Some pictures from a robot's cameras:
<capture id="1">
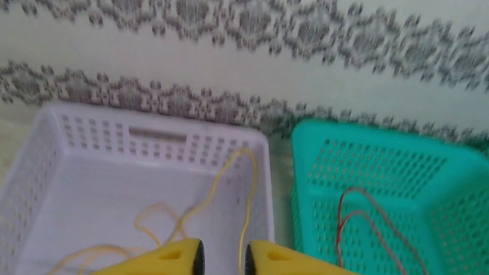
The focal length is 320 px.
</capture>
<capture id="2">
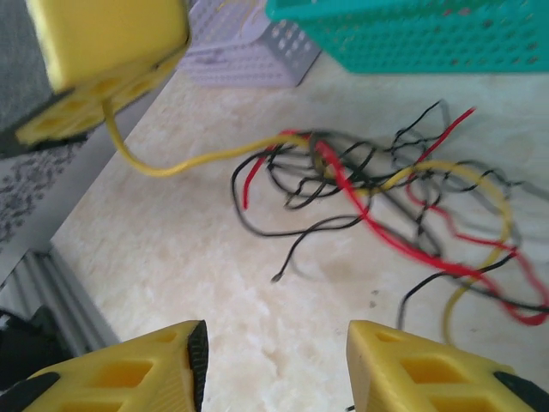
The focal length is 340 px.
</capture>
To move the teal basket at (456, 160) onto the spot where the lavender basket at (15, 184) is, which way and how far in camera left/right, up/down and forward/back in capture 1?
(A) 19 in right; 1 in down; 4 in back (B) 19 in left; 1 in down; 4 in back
(B) 19 in left; 1 in down; 4 in back
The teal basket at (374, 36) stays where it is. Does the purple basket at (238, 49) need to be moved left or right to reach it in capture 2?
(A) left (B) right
(B) right
